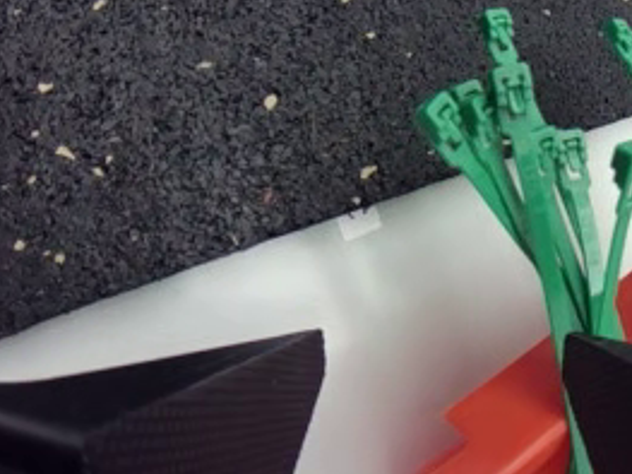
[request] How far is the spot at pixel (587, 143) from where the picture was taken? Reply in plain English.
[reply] Its depth is about 20.7 cm.
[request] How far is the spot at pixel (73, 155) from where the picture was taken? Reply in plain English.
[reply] Its depth is about 14.5 cm.
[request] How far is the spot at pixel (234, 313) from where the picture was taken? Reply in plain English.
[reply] Its depth is about 16.9 cm.
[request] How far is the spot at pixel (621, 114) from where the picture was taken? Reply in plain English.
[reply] Its depth is about 21.1 cm.
